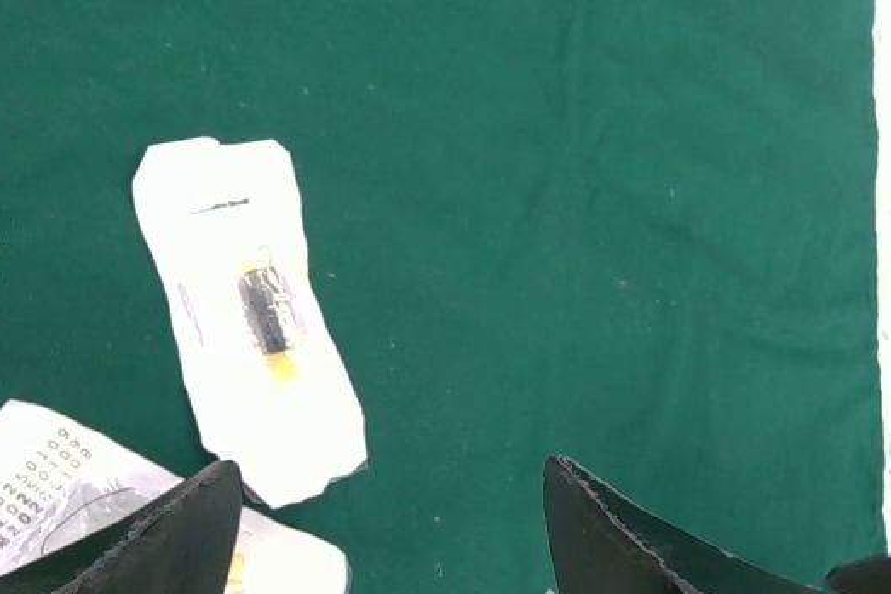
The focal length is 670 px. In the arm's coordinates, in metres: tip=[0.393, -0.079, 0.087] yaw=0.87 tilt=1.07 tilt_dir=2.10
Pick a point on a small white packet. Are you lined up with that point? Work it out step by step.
Small white packet: at (276, 409)
Going straight down, the gripper lands at: (283, 462)
Error right in the picture ≈ -0.003 m
Error up in the picture ≈ 0.017 m
Picture right, in the arm's axes = (cos(yaw), sin(yaw)) = (cos(0.87), sin(0.87)) = (0.645, 0.764)
Picture up, in the arm's axes = (-sin(yaw), cos(yaw)) = (-0.764, 0.645)
Move = error right · picture right + error up · picture up = -0.003 · (0.645, 0.764) + 0.017 · (-0.764, 0.645) = (-0.015, 0.009) m
Target = tip + move = (0.393, -0.079) + (-0.015, 0.009) = (0.378, -0.070) m
Length of the move = √((-0.015)² + 0.009²) = 0.017 m
Lined up (within 0.02 m)? 0.017 < 0.02, so yes
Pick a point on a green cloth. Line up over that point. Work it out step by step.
Green cloth: at (583, 162)
Going straight down, the gripper lands at: (283, 462)
Error right in the picture ≈ 0.136 m
Error up in the picture ≈ 0.132 m
Picture right, in the arm's axes = (cos(yaw), sin(yaw)) = (cos(0.87), sin(0.87)) = (0.645, 0.764)
Picture up, in the arm's axes = (-sin(yaw), cos(yaw)) = (-0.764, 0.645)
Move = error right · picture right + error up · picture up = 0.136 · (0.645, 0.764) + 0.132 · (-0.764, 0.645) = (-0.013, 0.189) m
Target = tip + move = (0.393, -0.079) + (-0.013, 0.189) = (0.380, 0.110) m
Length of the move = √((-0.013)² + 0.189²) = 0.189 m
Lined up already (within 0.02 m)? 0.189 ≥ 0.02, so no
